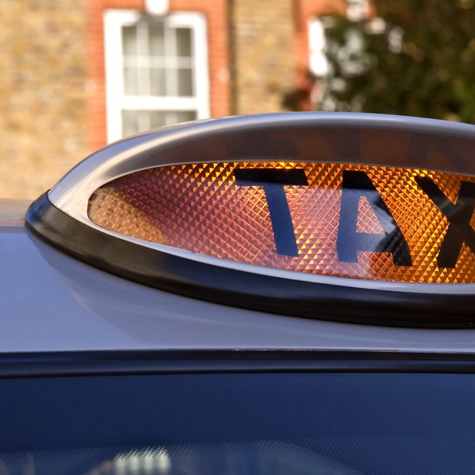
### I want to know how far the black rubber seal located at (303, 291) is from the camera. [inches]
Close to 46.8 inches.

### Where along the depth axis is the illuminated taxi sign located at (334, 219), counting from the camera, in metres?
I'd estimate 1.209 metres.

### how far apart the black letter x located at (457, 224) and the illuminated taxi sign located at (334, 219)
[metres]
approx 0.127 metres

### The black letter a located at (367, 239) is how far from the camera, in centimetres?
Its depth is about 121.4 centimetres.

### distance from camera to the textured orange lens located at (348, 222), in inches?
47.8 inches, roughly.

